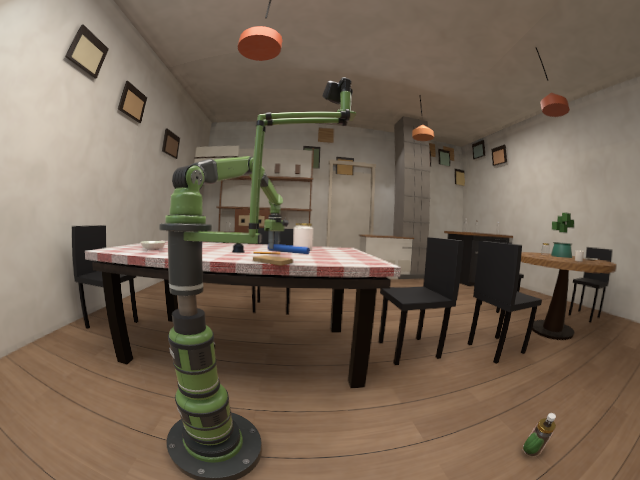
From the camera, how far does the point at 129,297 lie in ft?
7.788

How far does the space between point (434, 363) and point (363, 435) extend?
2.925 feet

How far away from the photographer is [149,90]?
2361 mm

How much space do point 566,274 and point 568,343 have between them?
69.0 centimetres

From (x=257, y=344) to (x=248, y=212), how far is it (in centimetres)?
284.8

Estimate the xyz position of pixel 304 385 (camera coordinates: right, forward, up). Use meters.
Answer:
(-0.093, 1.306, -0.872)

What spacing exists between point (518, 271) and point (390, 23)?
278.6 cm

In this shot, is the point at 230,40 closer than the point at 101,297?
No

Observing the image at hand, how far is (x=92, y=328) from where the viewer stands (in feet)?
4.680

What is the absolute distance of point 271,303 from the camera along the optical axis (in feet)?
9.391

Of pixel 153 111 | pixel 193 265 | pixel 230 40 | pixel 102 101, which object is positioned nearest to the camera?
pixel 193 265

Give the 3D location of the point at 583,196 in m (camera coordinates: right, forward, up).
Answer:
(4.085, 2.218, 0.674)

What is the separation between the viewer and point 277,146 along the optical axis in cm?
518.5

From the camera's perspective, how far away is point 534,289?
3264 millimetres

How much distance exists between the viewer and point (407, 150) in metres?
4.455

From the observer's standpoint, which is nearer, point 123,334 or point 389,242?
point 123,334

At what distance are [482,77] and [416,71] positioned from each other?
1037mm

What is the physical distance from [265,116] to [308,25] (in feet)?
8.522

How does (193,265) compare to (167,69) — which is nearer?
(193,265)

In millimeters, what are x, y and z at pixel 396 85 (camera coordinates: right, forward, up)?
(1236, 3329, 2495)

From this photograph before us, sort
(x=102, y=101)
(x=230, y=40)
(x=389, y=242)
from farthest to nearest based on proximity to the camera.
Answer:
(x=389, y=242), (x=230, y=40), (x=102, y=101)

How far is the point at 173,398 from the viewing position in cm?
98.4

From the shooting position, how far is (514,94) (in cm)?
264.8
